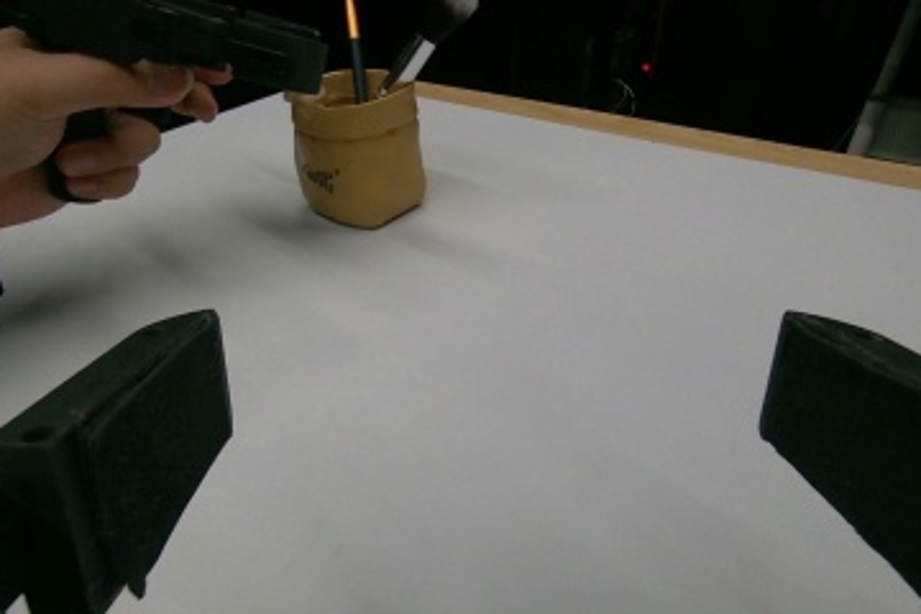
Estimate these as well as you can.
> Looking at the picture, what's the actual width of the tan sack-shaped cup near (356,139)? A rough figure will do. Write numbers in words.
Eight centimetres
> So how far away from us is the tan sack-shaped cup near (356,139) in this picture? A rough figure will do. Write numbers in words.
Thirty-one centimetres
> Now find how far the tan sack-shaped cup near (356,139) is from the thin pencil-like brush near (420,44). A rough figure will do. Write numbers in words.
Six centimetres
